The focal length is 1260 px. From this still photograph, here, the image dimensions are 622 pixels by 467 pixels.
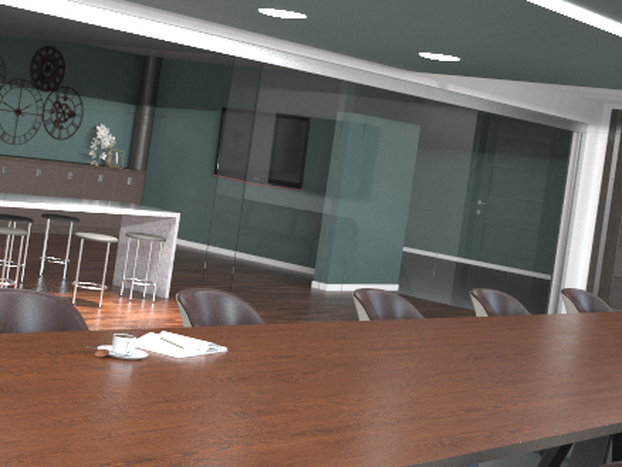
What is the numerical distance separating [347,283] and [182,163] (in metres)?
6.35

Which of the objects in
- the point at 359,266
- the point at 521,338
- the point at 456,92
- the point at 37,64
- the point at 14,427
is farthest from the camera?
the point at 37,64

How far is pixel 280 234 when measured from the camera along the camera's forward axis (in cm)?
851

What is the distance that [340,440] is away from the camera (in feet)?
9.71

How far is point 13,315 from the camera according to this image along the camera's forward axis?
4.11 m

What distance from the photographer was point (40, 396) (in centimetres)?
291

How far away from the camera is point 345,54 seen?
8.52 meters

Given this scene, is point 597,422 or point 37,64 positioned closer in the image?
point 597,422

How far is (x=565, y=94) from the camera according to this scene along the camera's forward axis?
11.5m

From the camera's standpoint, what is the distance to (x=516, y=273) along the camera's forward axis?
37.4 feet

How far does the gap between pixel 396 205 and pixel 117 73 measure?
6488mm

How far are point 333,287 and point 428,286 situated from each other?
1.32 metres

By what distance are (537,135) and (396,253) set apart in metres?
2.32

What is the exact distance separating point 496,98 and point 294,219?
265cm

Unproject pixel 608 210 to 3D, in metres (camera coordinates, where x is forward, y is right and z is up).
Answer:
(12.10, 2.78, 0.23)

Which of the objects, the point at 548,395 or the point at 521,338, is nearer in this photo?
the point at 548,395

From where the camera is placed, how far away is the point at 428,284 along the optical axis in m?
10.2

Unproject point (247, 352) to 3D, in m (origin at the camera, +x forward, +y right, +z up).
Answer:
(3.96, -0.20, -0.37)

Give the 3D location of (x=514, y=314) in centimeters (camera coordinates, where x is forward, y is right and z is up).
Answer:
(684, 107, -42)

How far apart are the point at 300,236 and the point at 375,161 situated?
0.99 metres

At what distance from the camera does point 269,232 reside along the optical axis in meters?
8.41

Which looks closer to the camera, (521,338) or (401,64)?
(521,338)

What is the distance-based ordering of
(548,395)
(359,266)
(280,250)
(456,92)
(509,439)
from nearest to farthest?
(509,439)
(548,395)
(280,250)
(359,266)
(456,92)
